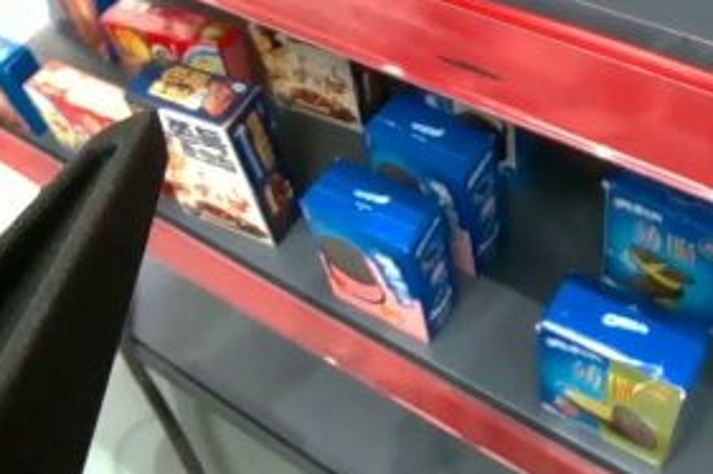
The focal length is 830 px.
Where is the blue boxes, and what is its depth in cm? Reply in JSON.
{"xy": [384, 231], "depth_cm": 58.0}
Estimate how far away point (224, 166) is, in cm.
66.1
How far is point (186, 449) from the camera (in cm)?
123.1
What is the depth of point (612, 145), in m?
0.295
